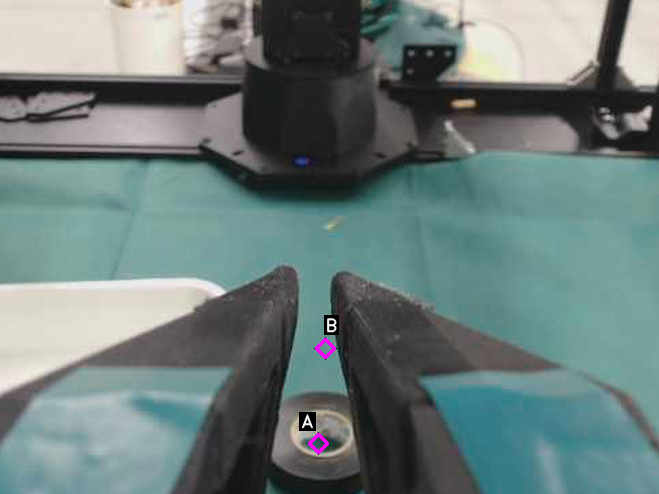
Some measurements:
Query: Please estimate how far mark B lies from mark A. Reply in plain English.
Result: Around 3.5 in.
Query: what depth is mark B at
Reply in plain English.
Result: Looks like 23.1 in.
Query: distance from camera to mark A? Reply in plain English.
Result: It's 20.2 in away.
